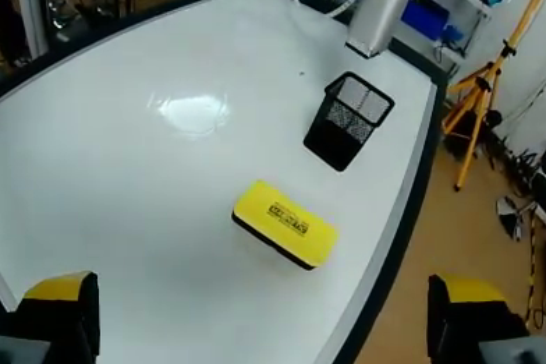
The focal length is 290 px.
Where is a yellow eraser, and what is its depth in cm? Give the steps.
Position in the image: (263, 211)
Opposite edges: (242, 196), (329, 254)
Size in the image = sqrt((329 - 242)**2 + (254 - 196)**2) = 105 px
Real size ~ 10.9 cm
Distance = focal length * real size / size in the image = 290 * 10.9 / 105 = 30.1 cm
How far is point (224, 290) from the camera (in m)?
0.26
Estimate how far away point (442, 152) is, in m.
1.74
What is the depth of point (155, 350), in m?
0.21
